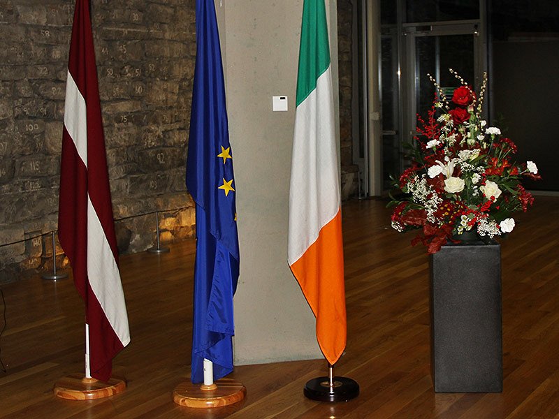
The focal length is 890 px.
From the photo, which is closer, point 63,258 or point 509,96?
point 63,258

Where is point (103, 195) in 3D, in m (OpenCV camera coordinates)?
(-0.90, -0.07, 4.55)

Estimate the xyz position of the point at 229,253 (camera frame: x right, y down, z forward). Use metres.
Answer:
(-0.25, 0.22, 4.41)

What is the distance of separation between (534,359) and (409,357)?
705 millimetres

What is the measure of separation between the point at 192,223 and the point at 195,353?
534 centimetres

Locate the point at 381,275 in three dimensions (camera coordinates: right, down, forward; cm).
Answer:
(87, 56, 759)

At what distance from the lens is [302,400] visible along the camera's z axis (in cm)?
448

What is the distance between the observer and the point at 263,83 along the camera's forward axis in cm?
494

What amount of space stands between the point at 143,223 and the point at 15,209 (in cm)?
169

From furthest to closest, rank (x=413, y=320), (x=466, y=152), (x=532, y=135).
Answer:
1. (x=532, y=135)
2. (x=413, y=320)
3. (x=466, y=152)

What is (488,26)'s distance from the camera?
13453 mm

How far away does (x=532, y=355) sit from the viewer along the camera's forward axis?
5.14 meters

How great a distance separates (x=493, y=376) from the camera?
4.46 metres

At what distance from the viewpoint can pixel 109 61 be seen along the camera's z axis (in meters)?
8.59

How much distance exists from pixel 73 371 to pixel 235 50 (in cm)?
203

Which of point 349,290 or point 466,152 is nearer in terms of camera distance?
point 466,152

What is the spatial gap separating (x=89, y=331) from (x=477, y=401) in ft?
6.52

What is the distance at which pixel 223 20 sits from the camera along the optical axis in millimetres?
4844

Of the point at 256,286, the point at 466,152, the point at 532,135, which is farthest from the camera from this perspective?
the point at 532,135

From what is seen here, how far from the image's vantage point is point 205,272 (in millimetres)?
4402

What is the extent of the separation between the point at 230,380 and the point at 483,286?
140cm

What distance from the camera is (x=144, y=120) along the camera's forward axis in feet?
29.9

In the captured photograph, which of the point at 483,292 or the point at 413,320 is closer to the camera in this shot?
the point at 483,292
